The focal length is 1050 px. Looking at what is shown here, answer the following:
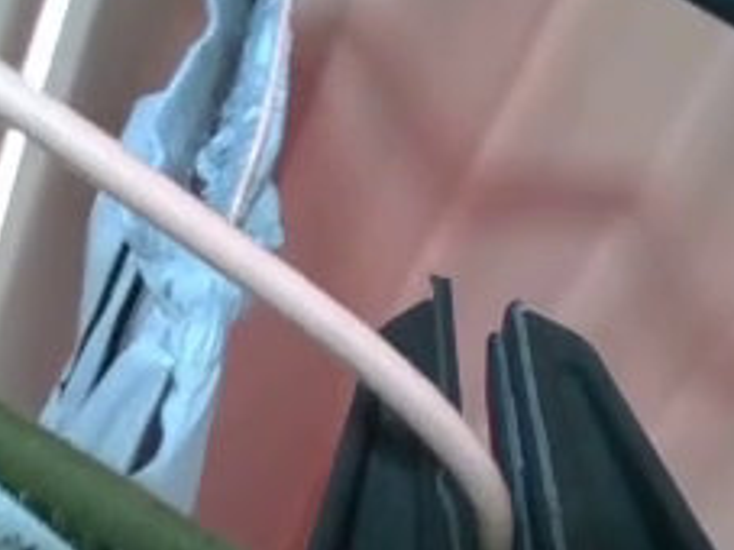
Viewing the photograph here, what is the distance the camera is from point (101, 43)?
663 mm

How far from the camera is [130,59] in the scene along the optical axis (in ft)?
2.189

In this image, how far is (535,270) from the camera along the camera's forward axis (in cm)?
58.6

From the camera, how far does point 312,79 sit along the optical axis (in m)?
0.581
